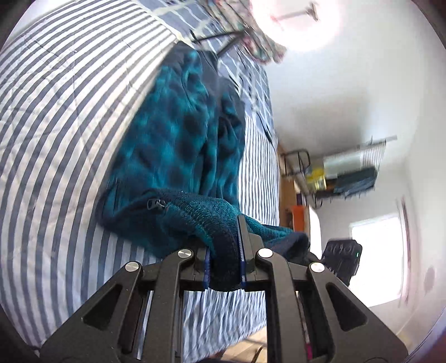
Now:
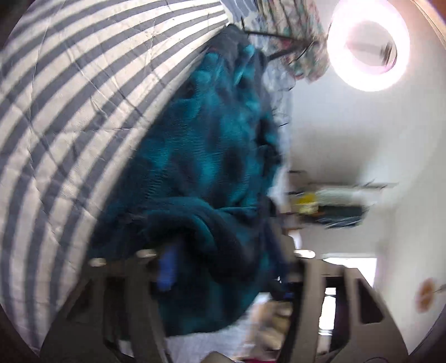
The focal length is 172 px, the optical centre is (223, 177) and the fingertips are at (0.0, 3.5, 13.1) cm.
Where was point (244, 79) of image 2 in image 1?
[191, 74]
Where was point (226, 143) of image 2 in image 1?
[182, 113]
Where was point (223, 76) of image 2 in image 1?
[173, 77]
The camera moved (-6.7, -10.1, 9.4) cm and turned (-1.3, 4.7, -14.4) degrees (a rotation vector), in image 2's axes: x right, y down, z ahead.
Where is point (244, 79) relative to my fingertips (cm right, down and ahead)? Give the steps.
Same point in image 1: (191, 74)
Lens distortion: too large to triangulate
Depth by eye ~ 22.4 cm
Right of the camera ~ 3.2 cm
Down from the camera ~ -14.6 cm
Offset = (right, down, depth) - fingertips = (3.2, -14.6, 22.4) - (0.0, 3.5, 13.1) = (3.2, -18.1, 9.3) cm
Between the fingers? no
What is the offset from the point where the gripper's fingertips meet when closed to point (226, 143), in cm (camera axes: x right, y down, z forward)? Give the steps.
Same point in image 1: (182, 113)
Lens distortion: too large to triangulate
Depth by eye ~ 18.6 cm
Right of the camera = (x - centre x) * depth / focal length = (226 - 223) * 18.6 / 172 = 0.3 cm
Down from the camera = (y - centre y) * depth / focal length = (143 - 177) * 18.6 / 172 = -3.7 cm
Offset = (right, down, depth) - fingertips = (0.3, -3.7, 18.6) - (0.0, 3.5, 13.1) = (0.3, -7.2, 5.5) cm
Between the fingers? no
